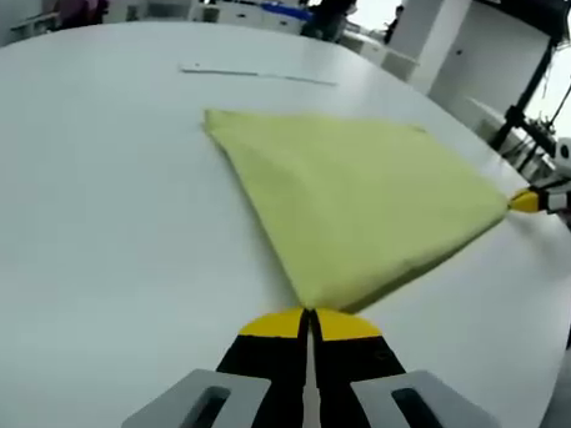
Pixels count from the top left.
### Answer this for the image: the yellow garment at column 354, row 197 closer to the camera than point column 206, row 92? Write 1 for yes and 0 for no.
1

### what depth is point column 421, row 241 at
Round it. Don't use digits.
Nineteen centimetres

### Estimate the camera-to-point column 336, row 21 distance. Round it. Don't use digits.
One hundred eighty-eight centimetres

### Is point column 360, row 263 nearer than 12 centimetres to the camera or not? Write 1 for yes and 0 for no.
0

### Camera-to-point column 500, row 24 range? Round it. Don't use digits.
Two hundred fifty-four centimetres

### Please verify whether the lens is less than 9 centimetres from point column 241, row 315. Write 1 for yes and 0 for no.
0

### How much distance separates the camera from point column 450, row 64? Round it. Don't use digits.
Three hundred sixty-eight centimetres

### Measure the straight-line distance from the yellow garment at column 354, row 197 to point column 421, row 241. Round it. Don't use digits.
Six centimetres

